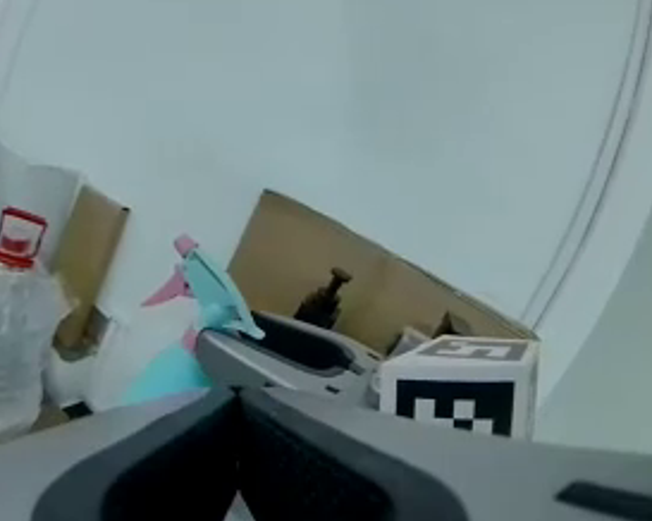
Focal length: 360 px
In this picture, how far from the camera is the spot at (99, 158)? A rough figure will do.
Looks like 91cm.
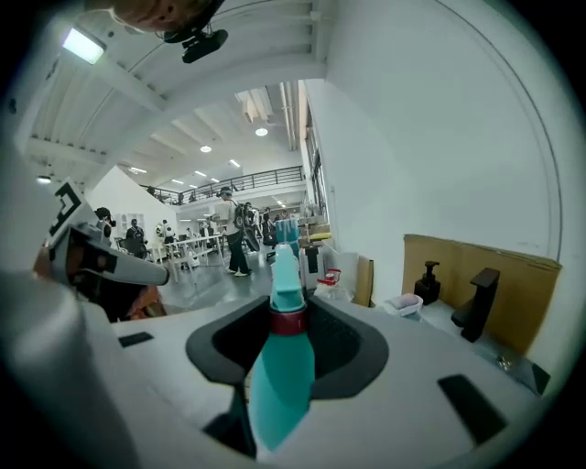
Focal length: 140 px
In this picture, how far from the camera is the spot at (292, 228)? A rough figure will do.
Looks like 259cm.
